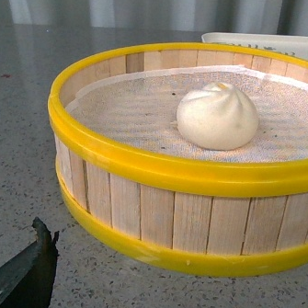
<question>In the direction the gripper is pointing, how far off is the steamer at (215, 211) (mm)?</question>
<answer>60 millimetres</answer>
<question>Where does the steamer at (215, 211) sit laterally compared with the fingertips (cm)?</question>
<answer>right by 1.1 centimetres</answer>
